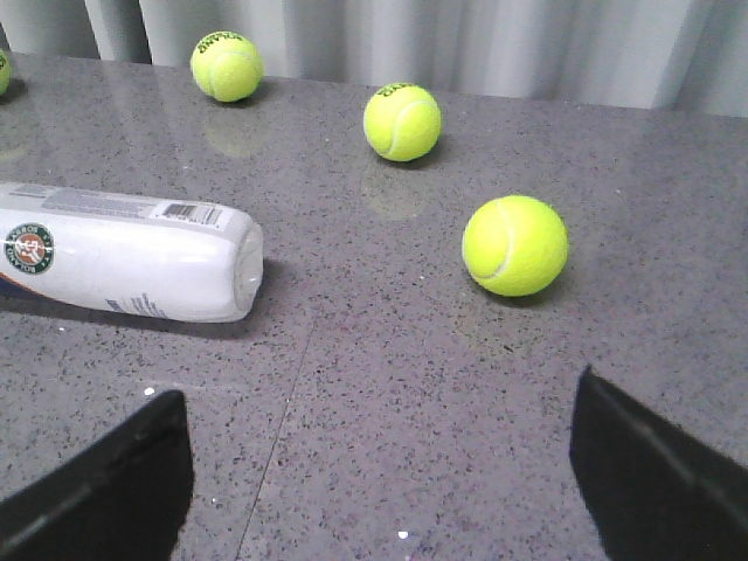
[request] For alignment with the tennis ball at pixel [516, 242], what lateral step should the arm take in inches?
[reply] Right: 3.3 inches
[request] How far forward of the tool tip is the tennis ball at pixel [516, 242], along the tool axis in inches?
[reply] Approx. 9.4 inches
